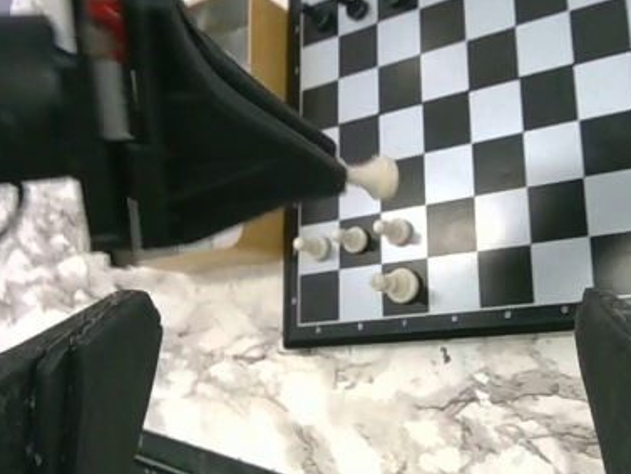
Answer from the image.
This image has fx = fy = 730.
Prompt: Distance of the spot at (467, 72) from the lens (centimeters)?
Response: The spot at (467, 72) lies at roughly 41.8 centimeters from the camera.

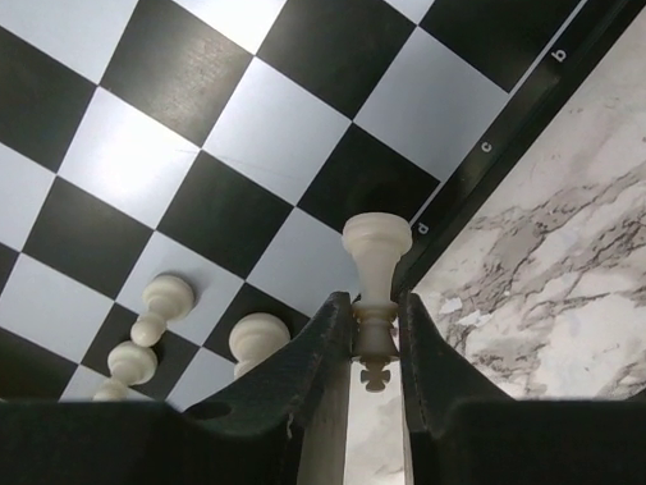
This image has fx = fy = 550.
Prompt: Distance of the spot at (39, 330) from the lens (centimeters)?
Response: The spot at (39, 330) lies at roughly 20.1 centimeters from the camera.

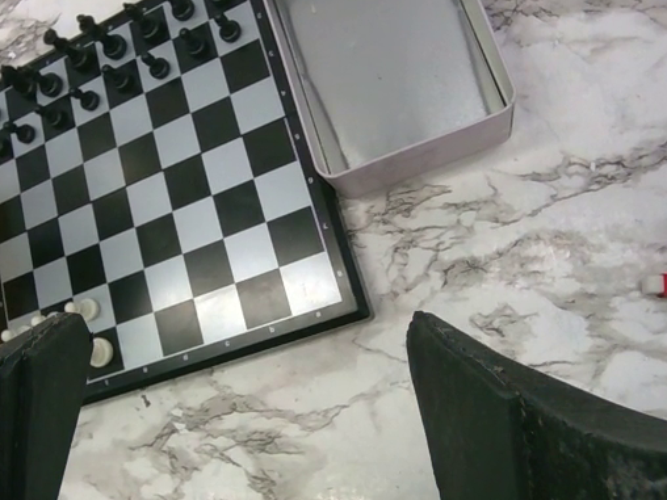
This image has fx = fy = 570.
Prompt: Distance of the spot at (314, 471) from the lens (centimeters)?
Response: The spot at (314, 471) lies at roughly 35.1 centimeters from the camera.

